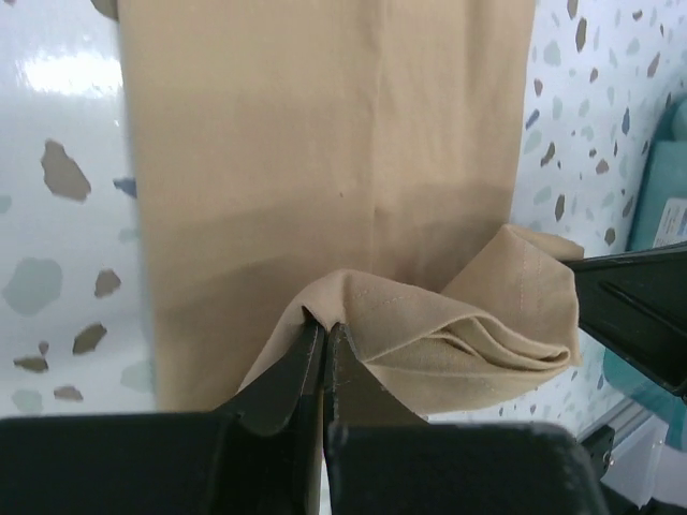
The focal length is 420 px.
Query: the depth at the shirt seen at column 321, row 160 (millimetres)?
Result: Around 196 millimetres
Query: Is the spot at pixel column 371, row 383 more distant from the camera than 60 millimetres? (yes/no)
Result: Yes
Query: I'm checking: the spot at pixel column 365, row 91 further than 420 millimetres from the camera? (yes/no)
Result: No
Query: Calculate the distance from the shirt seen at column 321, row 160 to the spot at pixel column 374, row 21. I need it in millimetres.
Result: Around 68 millimetres
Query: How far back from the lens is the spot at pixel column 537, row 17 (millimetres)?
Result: Around 253 millimetres
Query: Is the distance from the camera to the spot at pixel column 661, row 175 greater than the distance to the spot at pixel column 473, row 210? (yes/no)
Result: Yes
